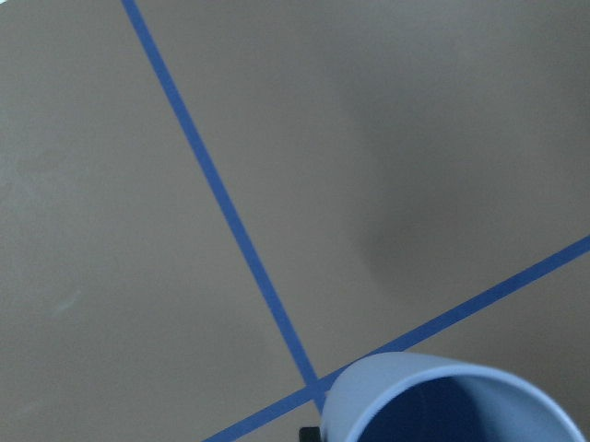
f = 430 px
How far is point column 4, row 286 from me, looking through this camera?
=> 33.2 centimetres
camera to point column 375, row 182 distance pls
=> 32.8 centimetres
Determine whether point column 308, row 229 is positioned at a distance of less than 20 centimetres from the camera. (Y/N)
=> N
